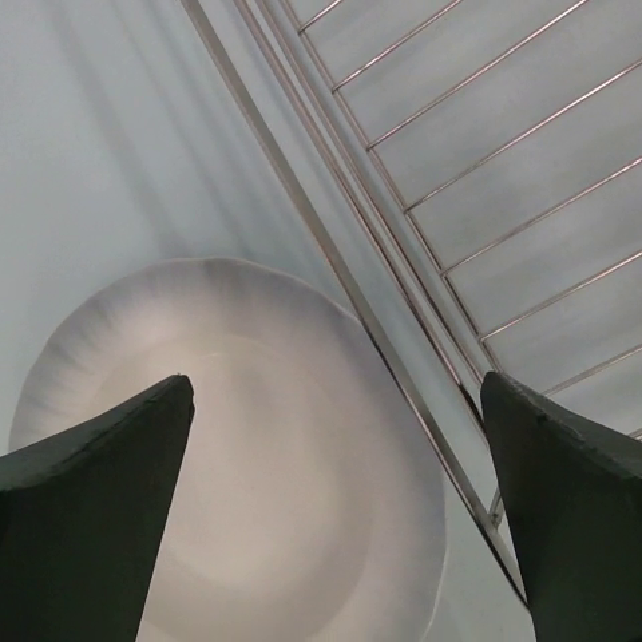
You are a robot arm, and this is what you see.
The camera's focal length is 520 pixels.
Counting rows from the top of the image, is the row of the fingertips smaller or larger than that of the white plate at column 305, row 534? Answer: Smaller.
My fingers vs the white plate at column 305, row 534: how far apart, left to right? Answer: Left by 0.015 meters.
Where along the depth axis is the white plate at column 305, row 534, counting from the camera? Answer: 0.247 meters.
